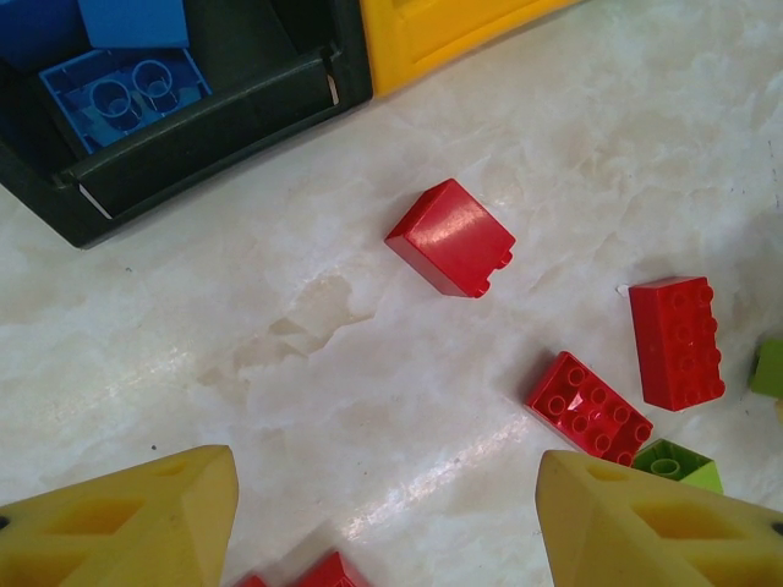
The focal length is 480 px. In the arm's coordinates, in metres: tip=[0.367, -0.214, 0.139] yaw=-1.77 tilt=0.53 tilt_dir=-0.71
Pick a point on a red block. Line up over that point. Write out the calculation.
Red block: at (447, 237)
Spot straight below the gripper: (310, 375)
Error right in the picture: about 0.050 m
Error up in the picture: about 0.058 m
Picture right, in the arm's axes = (cos(yaw), sin(yaw)) = (cos(-1.77), sin(-1.77)) = (-0.198, -0.980)
Picture up, in the arm's axes = (-sin(yaw), cos(yaw)) = (0.980, -0.198)
Move = error right * picture right + error up * picture up = 0.050 * (-0.198, -0.980) + 0.058 * (0.980, -0.198) = (0.047, -0.060) m
Target = tip + move = (0.367, -0.214) + (0.047, -0.060) = (0.414, -0.274) m
Length of the move = sqrt(0.047^2 + (-0.060)^2) = 0.076 m
Lined up already (within 0.02 m)? 0.076 >= 0.02, so no
